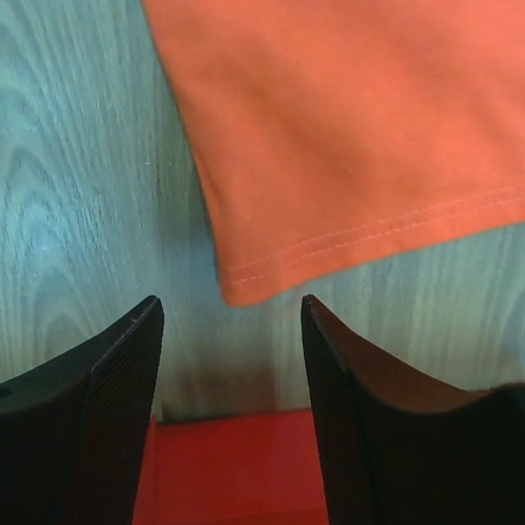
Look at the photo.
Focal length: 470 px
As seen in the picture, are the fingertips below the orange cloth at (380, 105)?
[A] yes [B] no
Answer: A
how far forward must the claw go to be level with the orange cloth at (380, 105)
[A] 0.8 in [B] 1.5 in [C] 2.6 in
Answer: C
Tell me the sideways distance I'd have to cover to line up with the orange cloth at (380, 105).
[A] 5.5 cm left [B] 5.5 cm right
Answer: B
